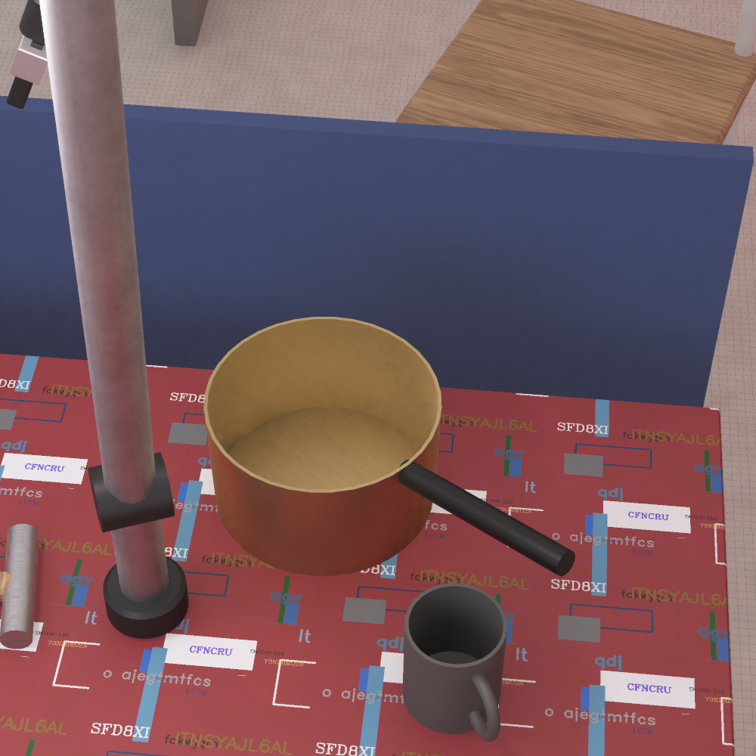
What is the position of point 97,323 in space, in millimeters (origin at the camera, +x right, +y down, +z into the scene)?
(-183, -36, 1188)

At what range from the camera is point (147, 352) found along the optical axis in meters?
1.921

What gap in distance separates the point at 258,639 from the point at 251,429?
0.228 metres

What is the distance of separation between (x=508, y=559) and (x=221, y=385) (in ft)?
0.946

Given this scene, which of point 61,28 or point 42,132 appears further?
point 42,132

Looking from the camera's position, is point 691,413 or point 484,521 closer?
point 484,521

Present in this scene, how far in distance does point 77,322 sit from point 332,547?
1.681ft

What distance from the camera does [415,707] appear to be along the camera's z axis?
56.56 inches

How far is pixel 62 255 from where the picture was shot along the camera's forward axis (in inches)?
71.97

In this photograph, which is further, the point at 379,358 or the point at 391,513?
the point at 379,358

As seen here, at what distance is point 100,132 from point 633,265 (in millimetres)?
835

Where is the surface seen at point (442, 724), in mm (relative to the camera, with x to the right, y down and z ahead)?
(51, 273, 1431)

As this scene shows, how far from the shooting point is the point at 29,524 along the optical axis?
62.22 inches

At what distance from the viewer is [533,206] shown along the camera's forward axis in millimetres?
1721

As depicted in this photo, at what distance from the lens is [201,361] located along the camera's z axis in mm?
1923

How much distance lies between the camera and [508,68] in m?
2.696

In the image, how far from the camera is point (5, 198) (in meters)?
1.779

